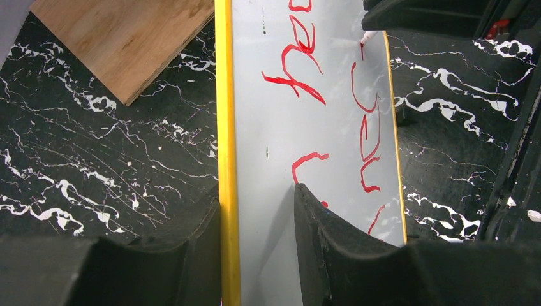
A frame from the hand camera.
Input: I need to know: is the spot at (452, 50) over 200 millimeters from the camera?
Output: yes
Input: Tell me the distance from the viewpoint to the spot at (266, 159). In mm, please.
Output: 132 millimeters or so.
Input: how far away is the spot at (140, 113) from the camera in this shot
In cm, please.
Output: Close to 38.5 centimeters.
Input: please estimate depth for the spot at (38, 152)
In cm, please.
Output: It's roughly 39.4 centimeters from the lens.
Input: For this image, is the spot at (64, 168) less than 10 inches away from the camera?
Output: no
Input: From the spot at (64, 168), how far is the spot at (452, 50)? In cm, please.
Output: Close to 55.1 centimeters.
